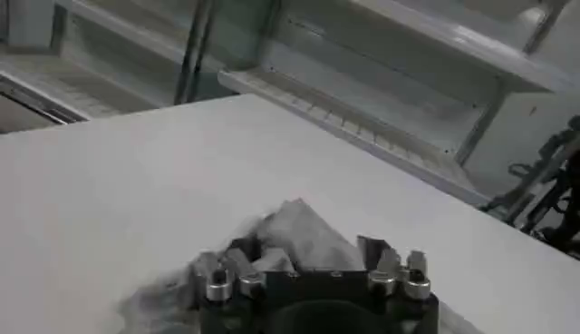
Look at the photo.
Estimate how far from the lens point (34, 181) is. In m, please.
0.203m.

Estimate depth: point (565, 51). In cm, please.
109.5cm.

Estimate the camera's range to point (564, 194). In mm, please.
939mm.

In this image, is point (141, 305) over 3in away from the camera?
Yes.

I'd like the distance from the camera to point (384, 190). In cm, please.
44.8cm.

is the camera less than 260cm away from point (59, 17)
Yes.

